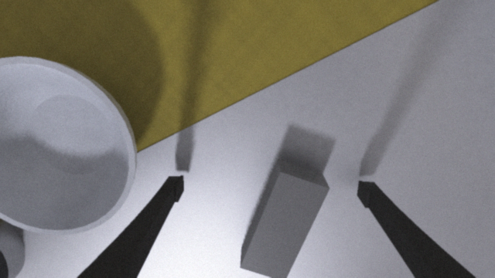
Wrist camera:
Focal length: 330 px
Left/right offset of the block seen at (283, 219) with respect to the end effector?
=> 0.007 meters right
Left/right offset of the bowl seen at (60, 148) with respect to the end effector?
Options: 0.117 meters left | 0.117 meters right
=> 0.117 meters left
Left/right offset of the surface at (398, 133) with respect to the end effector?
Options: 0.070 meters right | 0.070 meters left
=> 0.070 meters right
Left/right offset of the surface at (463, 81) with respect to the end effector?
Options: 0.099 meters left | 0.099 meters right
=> 0.099 meters right
